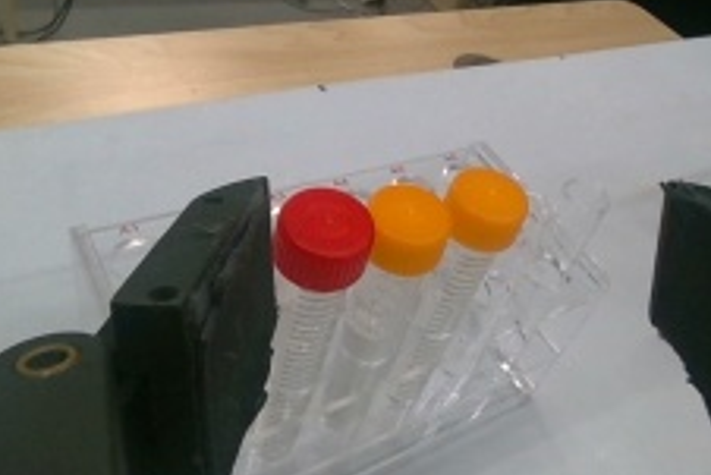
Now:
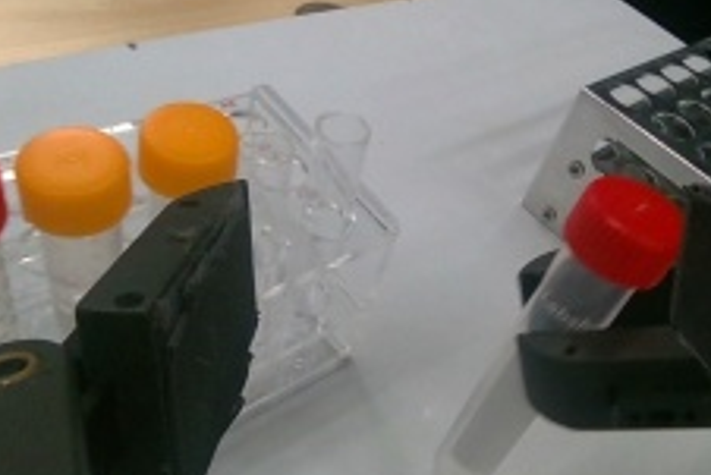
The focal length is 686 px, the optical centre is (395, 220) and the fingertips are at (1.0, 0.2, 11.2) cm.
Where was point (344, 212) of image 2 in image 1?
[564, 267]
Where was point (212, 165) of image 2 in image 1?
[509, 224]
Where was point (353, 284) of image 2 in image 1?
[557, 331]
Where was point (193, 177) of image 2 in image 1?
[493, 233]
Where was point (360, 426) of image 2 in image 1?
[542, 460]
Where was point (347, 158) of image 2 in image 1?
[576, 220]
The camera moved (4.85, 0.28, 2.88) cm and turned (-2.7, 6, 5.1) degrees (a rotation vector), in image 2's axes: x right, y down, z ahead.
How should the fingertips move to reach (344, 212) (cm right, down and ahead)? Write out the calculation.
Match in image 1: (564, 267)
Lens distortion: small
With the camera's turn undone = (564, 267) rotated by (2.7, -6, -5.1) degrees = (491, 222)
Shift in x = 491 - 344 = 147 px
Pixels from centre = 491 - 395 = 96 px
Depth = (focal length × move right - pixels from centre × move ahead) / shift = (686 × 4.85 - 96 × 2.88) / 147 = (3327.1 - 276.48) / 147 = 3050.62 / 147 = 20.8 cm
Right of the camera = (x - centre x) × depth / focal length = (344 - 395) × 20.8 / 686 = -1.5 cm
Down from the camera = (y - centre y) × depth / focal length = (212 - 220) × 20.8 / 686 = -0.2 cm
From the fingertips = (right, down, depth) - fingertips = (-1.5, -0.2, 20.8) - (1.0, 0.2, 11.2) = (-2.5, -0.4, 9.6) cm
Would closing now pinch that exact spot? no
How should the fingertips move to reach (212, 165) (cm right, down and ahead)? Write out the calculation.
Match in image 1: (509, 224)
Lens distortion: small
With the camera's turn undone = (509, 224) rotated by (2.7, -6, -5.1) degrees = (435, 185)
Shift in x = 435 - 212 = 223 px
Pixels from centre = 435 - 395 = 40 px
Depth = (focal length × move right - pixels from centre × move ahead) / shift = (686 × 4.85 - 40 × 2.88) / 223 = (3327.1 - 115.2) / 223 = 3211.9 / 223 = 14.4 cm
Right of the camera = (x - centre x) × depth / focal length = (212 - 395) × 14.4 / 686 = -3.8 cm
Down from the camera = (y - centre y) × depth / focal length = (165 - 220) × 14.4 / 686 = -1.2 cm
From the fingertips = (right, down, depth) - fingertips = (-3.8, -1.2, 14.4) - (1.0, 0.2, 11.2) = (-4.8, -1.4, 3.2) cm
Would closing now pinch that exact spot? no
